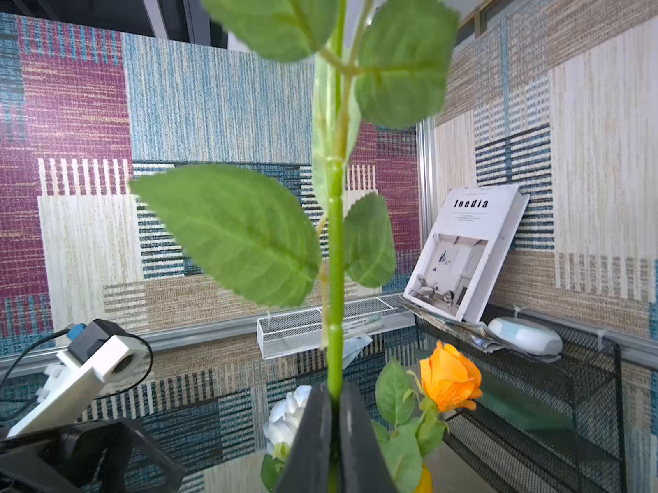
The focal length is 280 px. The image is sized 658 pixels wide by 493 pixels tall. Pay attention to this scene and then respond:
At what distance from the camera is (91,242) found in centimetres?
51.4

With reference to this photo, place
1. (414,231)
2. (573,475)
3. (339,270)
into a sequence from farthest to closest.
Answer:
(414,231) > (573,475) > (339,270)

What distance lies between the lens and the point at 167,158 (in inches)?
21.70

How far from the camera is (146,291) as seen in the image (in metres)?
0.550

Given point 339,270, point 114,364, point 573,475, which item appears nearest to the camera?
point 339,270

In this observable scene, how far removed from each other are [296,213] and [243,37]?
3.9cm

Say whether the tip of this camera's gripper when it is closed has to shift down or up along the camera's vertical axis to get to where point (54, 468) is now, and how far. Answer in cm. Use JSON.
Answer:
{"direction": "down", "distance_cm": 10.8}

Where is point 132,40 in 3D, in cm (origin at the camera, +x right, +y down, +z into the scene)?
(-36.7, -35.9, 52.1)

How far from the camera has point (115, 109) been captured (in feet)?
1.693

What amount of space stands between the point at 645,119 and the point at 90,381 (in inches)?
28.04

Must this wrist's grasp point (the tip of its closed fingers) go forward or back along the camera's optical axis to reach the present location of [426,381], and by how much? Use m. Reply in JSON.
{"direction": "forward", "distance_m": 0.206}

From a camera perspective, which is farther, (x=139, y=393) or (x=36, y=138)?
(x=139, y=393)

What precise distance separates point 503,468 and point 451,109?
79.2cm

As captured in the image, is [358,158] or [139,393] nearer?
[139,393]

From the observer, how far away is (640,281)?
40.1cm

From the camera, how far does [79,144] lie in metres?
0.499

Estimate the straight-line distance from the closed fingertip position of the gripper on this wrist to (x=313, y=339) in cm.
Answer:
53.3

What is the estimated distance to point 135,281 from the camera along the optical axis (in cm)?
54.2

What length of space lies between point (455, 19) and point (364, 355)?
2.468 feet

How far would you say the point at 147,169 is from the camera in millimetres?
539

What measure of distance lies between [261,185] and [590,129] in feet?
1.933

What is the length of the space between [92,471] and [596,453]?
71.8 cm

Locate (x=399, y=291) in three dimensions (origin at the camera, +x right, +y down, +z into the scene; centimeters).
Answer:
(19.7, 11.7, 77.2)

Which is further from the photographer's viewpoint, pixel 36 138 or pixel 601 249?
pixel 36 138

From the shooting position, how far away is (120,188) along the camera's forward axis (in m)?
0.525

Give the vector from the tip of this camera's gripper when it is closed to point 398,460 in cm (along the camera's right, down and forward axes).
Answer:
(6.6, 14.7, 17.8)

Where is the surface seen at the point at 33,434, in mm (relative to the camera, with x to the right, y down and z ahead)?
(-229, 136, 220)
